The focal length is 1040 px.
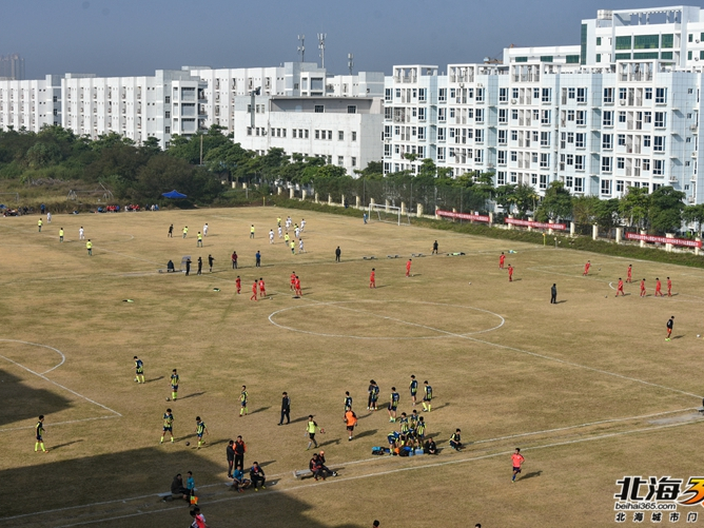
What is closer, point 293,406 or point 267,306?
point 293,406

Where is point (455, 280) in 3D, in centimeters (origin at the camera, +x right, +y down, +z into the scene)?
(785, 128, 7816)

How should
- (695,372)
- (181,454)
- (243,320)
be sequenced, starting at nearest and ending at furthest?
(181,454) → (695,372) → (243,320)

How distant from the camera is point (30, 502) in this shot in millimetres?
34100

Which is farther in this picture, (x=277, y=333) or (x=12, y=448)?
(x=277, y=333)

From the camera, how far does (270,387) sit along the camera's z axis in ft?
158

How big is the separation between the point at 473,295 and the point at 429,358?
62.1 ft

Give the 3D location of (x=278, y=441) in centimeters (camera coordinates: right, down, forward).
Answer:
(-287, 694, 4063)

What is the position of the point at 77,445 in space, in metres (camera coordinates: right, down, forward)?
(-10.55, 6.97, 39.91)

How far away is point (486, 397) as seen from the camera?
46.5 m

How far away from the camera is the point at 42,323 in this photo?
203 feet

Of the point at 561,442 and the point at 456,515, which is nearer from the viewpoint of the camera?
the point at 456,515

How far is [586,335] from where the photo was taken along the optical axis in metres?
59.4

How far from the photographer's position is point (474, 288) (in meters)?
75.0

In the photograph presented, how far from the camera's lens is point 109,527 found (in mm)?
31953

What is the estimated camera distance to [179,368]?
51.5 m

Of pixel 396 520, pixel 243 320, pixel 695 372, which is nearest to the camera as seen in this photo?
pixel 396 520

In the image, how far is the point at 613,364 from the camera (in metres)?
52.8

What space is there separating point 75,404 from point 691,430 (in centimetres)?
2612

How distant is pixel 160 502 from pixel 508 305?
38.6 meters

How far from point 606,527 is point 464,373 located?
19.5m

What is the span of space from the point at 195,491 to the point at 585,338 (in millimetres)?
30027

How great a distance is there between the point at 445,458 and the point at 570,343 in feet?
68.6
